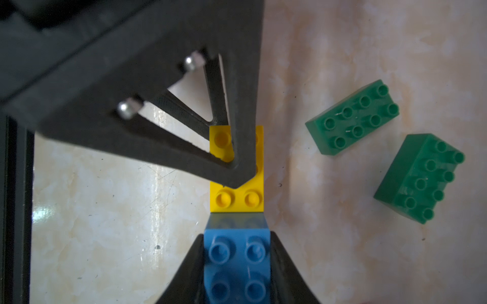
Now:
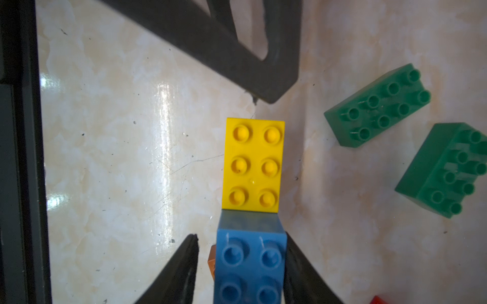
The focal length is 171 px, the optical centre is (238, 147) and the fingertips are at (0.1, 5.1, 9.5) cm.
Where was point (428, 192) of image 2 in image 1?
[402, 198]
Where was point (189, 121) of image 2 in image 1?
[177, 130]
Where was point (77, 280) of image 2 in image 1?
[57, 289]
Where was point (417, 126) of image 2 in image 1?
[391, 137]
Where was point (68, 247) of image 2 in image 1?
[51, 254]
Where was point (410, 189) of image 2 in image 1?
[386, 196]
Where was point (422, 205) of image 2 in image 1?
[399, 212]
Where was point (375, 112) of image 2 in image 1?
[350, 123]
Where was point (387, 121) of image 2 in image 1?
[361, 130]
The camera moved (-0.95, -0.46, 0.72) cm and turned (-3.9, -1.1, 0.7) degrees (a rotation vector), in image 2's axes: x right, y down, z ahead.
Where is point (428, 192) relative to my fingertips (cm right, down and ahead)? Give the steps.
Match in image 1: (402, 198)
Lens distortion: small
Corrected for the turn = (402, 198) rotated by (3.9, 1.1, -0.7) degrees = (406, 184)
Shift in x = 406 − 428 = -22 px
Pixels from centre = 406 − 238 = 168 px
Depth = (focal length × move right − pixels from centre × move ahead) / shift = (171 × (-0.95) − 168 × 0.72) / (-22) = (-162.45 − 120.96) / (-22) = -283.41 / (-22) = 12.9 cm
Right of the camera ≈ 14.4 cm
Down from the camera ≈ 3.2 cm
Offset = (right, down, depth) − fingertips = (14.4, 3.2, 12.9) − (0.1, 5.1, 9.5) = (14.3, -1.9, 3.4) cm
Between the fingers? no
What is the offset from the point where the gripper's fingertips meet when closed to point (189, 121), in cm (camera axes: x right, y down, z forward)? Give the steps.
Match in image 1: (177, 130)
Lens distortion: small
Corrected for the turn = (177, 130) rotated by (3.9, 1.1, -0.7) degrees = (180, 119)
Shift in x = 180 − 189 = -9 px, too small to triangulate
Depth by eye ≈ 14.9 cm
Right of the camera ≈ -4.3 cm
Down from the camera ≈ -2.1 cm
Offset = (right, down, depth) − fingertips = (-4.3, -2.1, 14.9) − (0.1, 5.1, 9.5) = (-4.4, -7.2, 5.4) cm
Between the fingers? no
